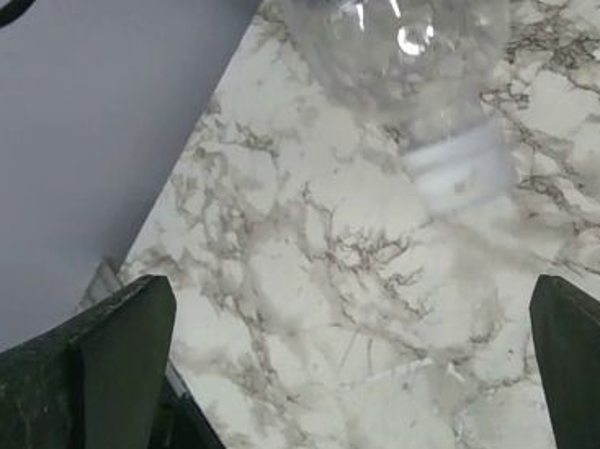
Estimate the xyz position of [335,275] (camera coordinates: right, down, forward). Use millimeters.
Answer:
(30, 40, 561)

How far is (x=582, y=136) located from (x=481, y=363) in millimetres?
155

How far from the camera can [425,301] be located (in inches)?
18.99

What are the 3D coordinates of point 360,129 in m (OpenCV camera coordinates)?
(0.052, -0.080, 0.598)

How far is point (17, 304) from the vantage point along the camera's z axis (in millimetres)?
862

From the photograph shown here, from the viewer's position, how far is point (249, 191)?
69.9 centimetres

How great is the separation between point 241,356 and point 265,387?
0.162 ft

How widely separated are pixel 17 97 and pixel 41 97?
24mm

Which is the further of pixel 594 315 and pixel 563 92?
pixel 563 92

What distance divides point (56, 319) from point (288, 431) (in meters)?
0.449

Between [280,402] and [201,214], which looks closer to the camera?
[280,402]

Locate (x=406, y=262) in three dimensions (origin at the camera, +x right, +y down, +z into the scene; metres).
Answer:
(0.078, 0.027, 0.508)

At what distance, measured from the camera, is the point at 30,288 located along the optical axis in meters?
0.862

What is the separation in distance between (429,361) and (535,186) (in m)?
0.134

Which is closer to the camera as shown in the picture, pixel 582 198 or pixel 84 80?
pixel 582 198

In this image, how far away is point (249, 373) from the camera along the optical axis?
0.607m

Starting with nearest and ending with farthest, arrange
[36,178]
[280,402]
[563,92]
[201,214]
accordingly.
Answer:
[563,92], [280,402], [201,214], [36,178]

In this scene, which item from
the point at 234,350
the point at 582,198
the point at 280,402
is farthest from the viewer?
the point at 234,350

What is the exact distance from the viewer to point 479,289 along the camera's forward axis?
449 millimetres

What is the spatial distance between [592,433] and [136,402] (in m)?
0.077

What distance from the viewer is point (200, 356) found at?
2.201 feet

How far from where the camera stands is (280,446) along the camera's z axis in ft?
1.804

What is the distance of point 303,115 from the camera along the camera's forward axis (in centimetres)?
66.7
